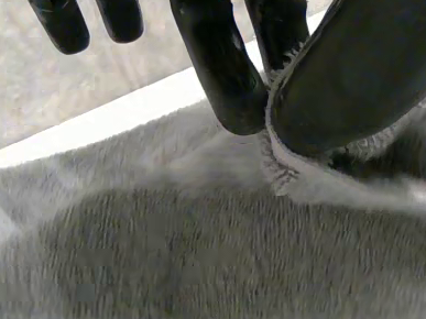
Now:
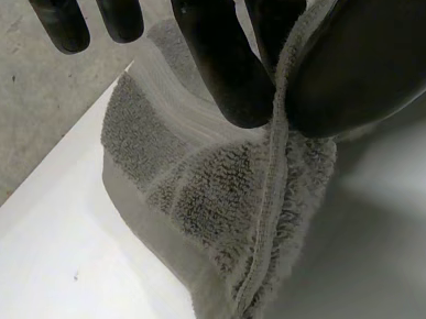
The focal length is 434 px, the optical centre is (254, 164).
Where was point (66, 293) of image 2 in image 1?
out of view
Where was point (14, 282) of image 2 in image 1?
out of view
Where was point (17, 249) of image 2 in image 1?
out of view
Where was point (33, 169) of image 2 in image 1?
out of view
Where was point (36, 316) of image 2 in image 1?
out of view
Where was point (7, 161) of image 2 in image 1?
out of view
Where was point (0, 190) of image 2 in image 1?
out of view
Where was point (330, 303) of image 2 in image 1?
out of view
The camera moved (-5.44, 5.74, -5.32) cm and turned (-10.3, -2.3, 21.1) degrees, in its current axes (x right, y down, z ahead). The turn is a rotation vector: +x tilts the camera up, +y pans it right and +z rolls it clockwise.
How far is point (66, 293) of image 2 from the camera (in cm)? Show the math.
Match in image 1: out of view, so can't triangulate
Depth: about 28.6 cm
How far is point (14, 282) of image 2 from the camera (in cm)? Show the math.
Match in image 1: out of view, so can't triangulate
Depth: about 34.9 cm
